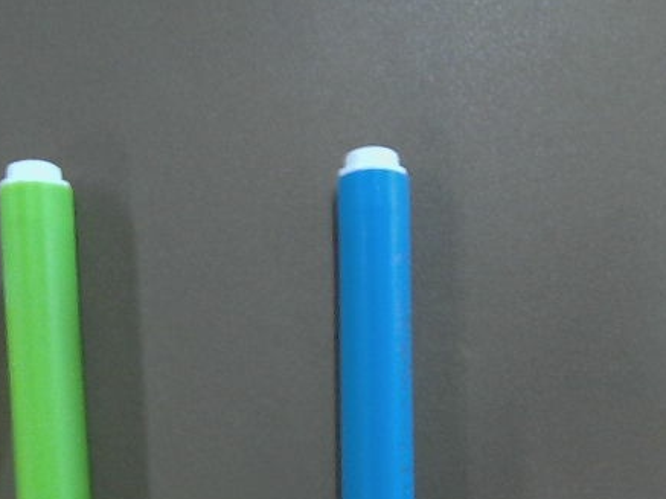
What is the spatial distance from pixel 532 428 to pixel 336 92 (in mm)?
90

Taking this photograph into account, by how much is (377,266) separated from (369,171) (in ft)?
0.063

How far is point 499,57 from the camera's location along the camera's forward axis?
0.555 ft

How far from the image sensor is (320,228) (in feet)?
0.535

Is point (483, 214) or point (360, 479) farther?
point (483, 214)

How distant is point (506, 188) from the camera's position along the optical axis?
6.48 inches

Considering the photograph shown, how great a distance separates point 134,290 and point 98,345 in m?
0.015

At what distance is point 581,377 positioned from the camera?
0.159 meters

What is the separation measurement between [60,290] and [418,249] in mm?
80

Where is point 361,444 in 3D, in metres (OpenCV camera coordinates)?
(0.006, 0.040, 0.144)

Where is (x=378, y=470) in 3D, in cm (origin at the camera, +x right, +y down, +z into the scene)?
(0.9, 4.6, 14.3)

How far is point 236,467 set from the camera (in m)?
0.156

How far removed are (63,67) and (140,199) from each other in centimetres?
3.8

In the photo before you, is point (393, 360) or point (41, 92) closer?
point (393, 360)

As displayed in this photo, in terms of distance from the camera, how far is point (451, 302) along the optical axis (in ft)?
0.528

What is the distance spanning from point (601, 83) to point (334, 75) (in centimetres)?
6.2

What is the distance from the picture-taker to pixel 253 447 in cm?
15.6

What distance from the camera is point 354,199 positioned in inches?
5.67

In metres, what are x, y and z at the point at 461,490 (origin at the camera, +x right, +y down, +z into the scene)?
(0.029, 0.054, 0.155)

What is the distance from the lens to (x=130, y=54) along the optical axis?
17.0 cm
